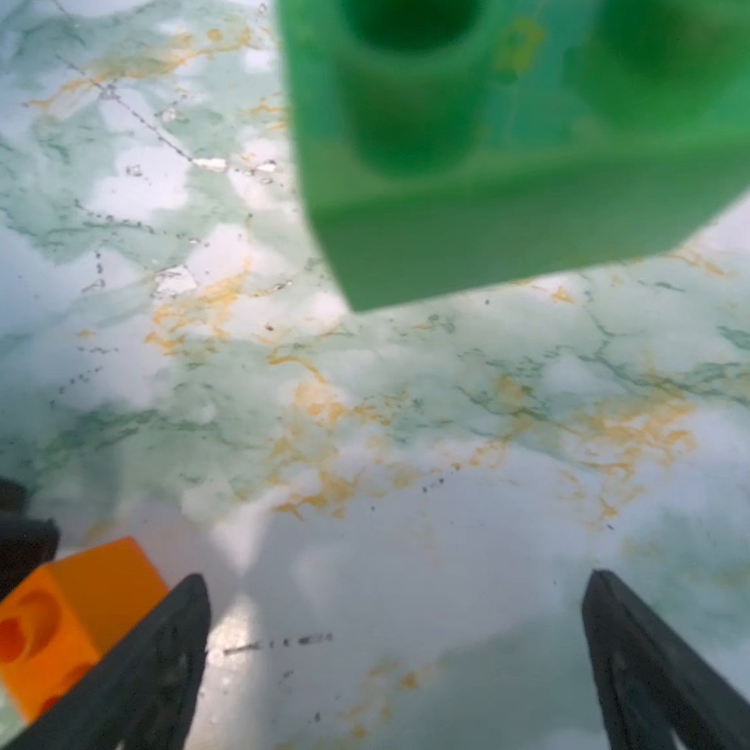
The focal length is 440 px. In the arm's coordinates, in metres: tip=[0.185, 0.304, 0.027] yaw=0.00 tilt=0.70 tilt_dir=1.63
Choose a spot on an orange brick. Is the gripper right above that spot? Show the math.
Orange brick: at (73, 610)
Where the gripper would land: (392, 577)
Error right in the picture: about -0.062 m
Error up in the picture: about 0.000 m
Picture right, in the arm's axes = (cos(yaw), sin(yaw)) = (cos(0.00), sin(0.00)) = (1.000, 0.000)
Picture up, in the arm's axes = (-sin(yaw), cos(yaw)) = (0.000, 1.000)
Move = error right * picture right + error up * picture up = -0.062 * (1.000, 0.000) + 0.000 * (0.000, 1.000) = (-0.062, 0.000) m
New position = tip + move = (0.185, 0.304) + (-0.062, 0.000) = (0.123, 0.304) m
Distance to move = sqrt((-0.062)^2 + 0.000^2) = 0.062 m
Lined up (within 0.02 m)? 0.062 >= 0.02, so no
